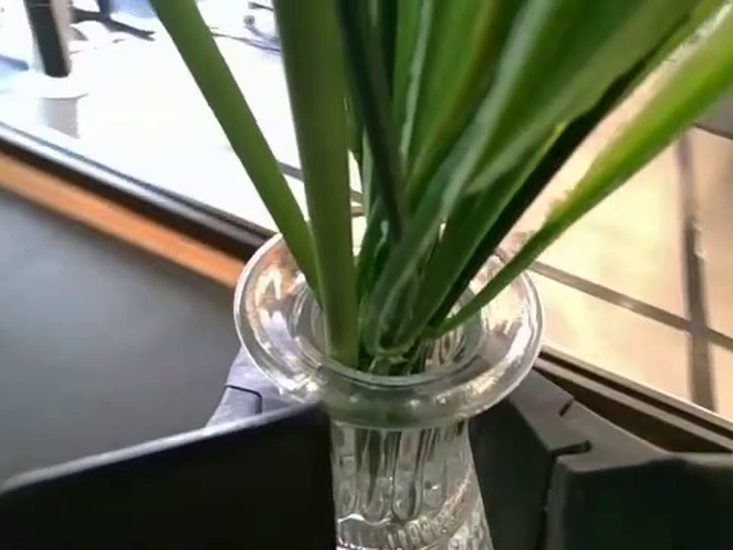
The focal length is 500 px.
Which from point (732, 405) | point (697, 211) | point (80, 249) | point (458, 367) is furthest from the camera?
point (697, 211)

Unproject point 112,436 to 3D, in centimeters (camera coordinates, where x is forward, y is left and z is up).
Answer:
(23.0, 11.6, -7.3)

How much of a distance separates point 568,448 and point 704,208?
2934mm

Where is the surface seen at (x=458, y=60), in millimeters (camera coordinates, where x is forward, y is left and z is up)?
(64, -12, 28)

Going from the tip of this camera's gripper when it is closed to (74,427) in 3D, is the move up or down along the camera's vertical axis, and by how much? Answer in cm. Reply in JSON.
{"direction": "down", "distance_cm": 5.0}

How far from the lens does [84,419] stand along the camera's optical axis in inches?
9.24

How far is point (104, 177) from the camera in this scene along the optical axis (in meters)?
0.353

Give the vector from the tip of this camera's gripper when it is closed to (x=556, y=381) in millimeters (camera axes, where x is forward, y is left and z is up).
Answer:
(166, -92, -41)

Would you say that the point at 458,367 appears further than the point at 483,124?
Yes

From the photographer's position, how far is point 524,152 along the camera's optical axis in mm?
66

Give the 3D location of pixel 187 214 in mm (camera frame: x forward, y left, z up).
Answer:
(339, 120, 41)

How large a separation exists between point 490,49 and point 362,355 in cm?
5.6

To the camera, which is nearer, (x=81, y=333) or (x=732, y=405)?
(x=81, y=333)

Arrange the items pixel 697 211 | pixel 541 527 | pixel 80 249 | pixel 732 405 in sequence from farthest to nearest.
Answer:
1. pixel 697 211
2. pixel 732 405
3. pixel 80 249
4. pixel 541 527

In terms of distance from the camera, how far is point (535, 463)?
0.210ft

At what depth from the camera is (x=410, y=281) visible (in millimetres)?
83

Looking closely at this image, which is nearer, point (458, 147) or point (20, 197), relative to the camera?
point (458, 147)

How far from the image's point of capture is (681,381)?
1.511m

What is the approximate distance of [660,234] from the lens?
7.106 ft

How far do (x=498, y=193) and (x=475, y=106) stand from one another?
0.013 m

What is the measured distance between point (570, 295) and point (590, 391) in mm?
1589

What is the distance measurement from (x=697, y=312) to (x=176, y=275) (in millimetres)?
2004

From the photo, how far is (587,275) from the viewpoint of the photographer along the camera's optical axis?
184.3 centimetres

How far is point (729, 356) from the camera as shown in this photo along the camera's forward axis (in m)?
1.632

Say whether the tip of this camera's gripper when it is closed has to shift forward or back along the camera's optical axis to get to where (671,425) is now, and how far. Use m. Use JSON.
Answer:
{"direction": "forward", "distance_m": 0.157}

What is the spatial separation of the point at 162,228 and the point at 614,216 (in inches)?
89.77

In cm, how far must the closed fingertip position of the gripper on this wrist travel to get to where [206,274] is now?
24.0
